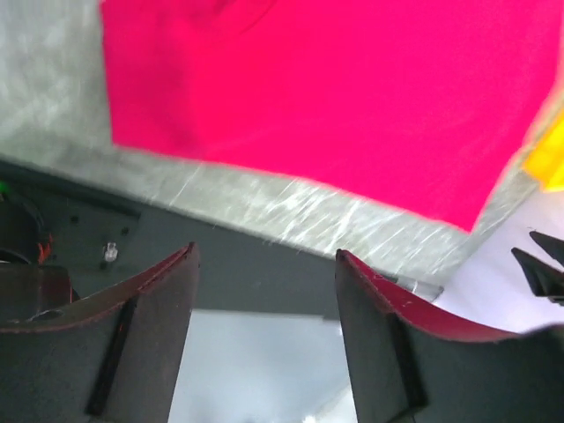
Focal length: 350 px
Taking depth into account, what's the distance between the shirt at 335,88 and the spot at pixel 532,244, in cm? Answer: ~70.5 cm
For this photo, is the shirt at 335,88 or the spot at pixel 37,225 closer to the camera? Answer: the spot at pixel 37,225
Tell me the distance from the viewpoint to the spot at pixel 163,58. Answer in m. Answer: ~0.227 m
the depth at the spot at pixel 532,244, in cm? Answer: ~75.6 cm
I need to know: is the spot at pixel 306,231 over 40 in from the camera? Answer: nope
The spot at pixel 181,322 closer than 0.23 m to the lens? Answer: yep
